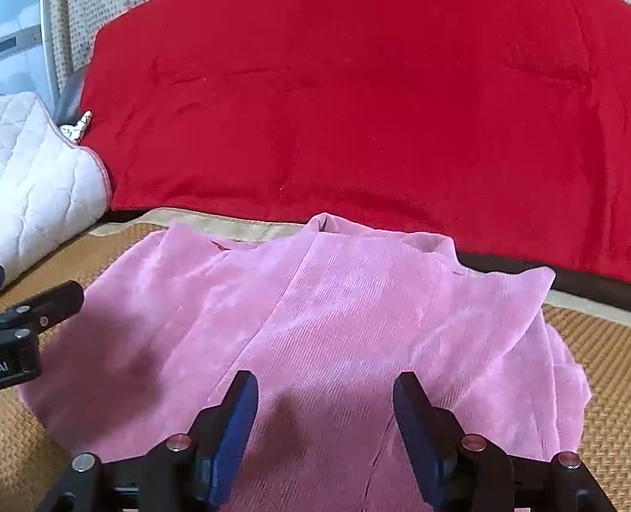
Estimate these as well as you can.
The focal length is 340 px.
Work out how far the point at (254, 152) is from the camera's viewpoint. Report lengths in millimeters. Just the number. 459
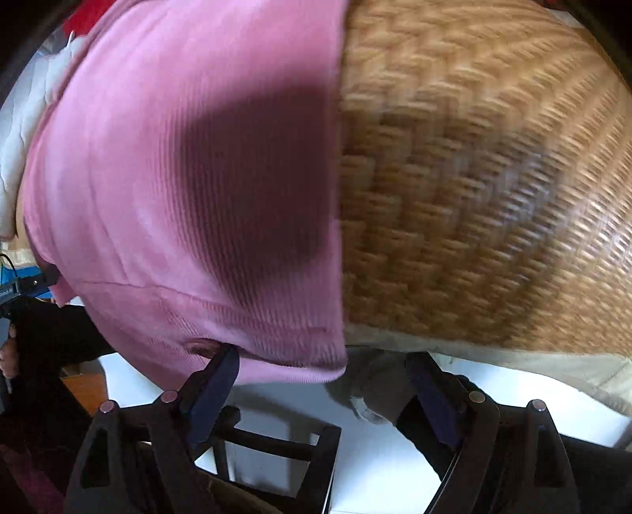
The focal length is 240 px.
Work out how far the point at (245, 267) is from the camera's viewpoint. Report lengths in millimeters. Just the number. 75
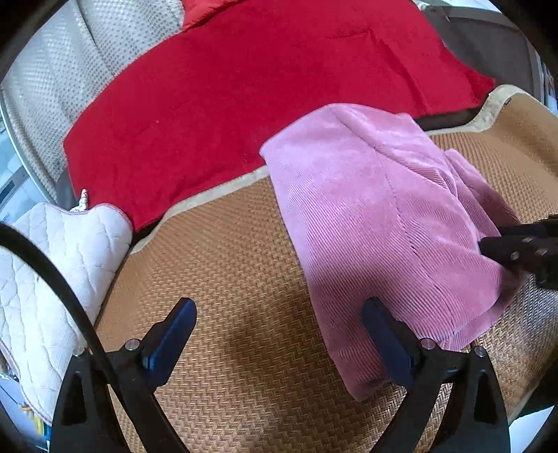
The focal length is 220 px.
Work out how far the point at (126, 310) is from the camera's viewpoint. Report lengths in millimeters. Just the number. 257
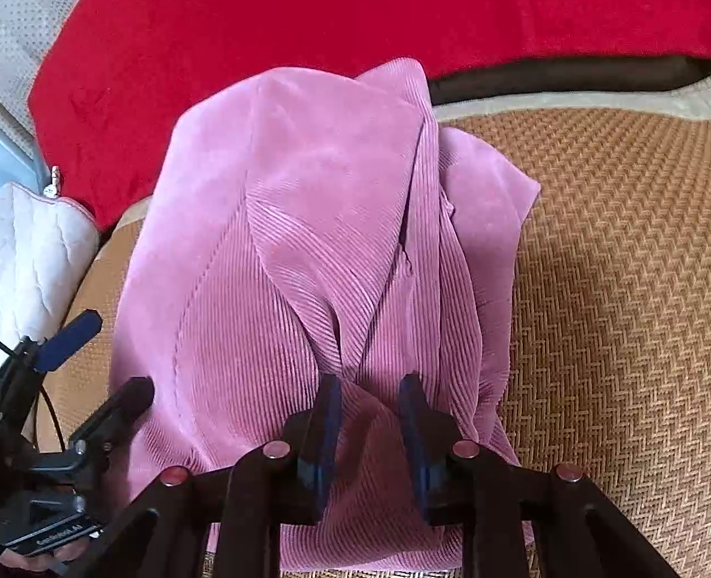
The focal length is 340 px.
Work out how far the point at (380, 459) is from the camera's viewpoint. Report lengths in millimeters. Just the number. 105
